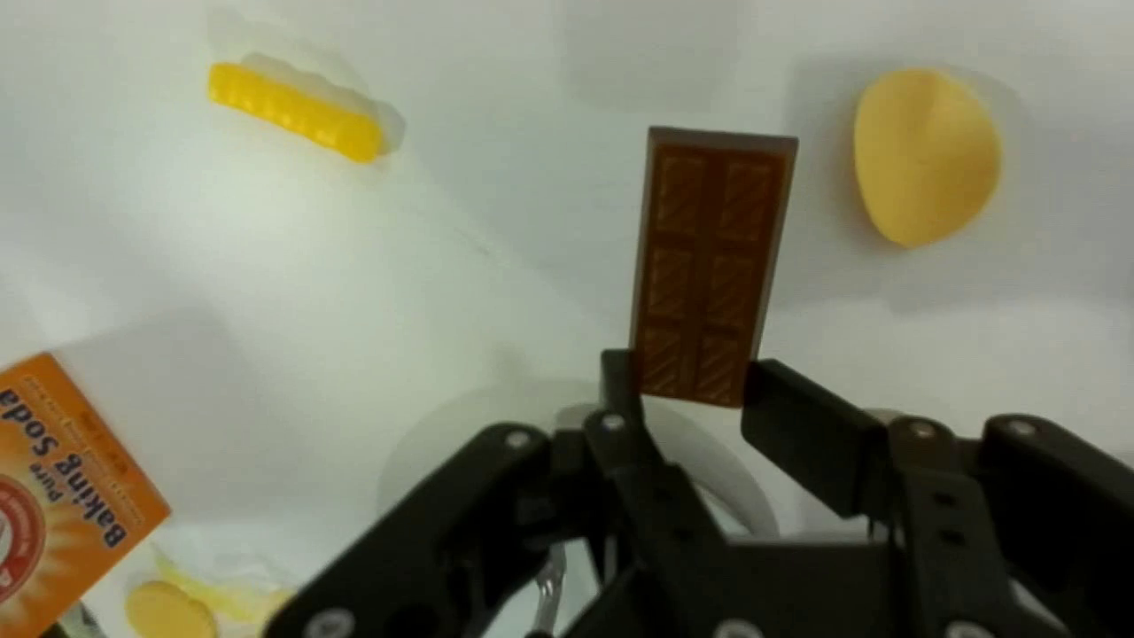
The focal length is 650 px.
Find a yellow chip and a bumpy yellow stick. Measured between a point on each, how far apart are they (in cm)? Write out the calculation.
Yellow chip: at (927, 138), depth ≈ 18.4 cm
Bumpy yellow stick: at (340, 129), depth ≈ 20.2 cm
Offset across the image ≈ 17.2 cm
Depth offset = 20.2 - 18.4 = 1.8 cm
Total distance = sqrt(offset across the image^2 + depth offset^2) = sqrt(17.2^2 + 1.8^2) = 17.3 cm
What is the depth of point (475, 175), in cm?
21.2
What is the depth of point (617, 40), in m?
0.189
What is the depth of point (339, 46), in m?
0.202
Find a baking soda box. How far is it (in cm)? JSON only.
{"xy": [84, 506], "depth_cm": 26.7}
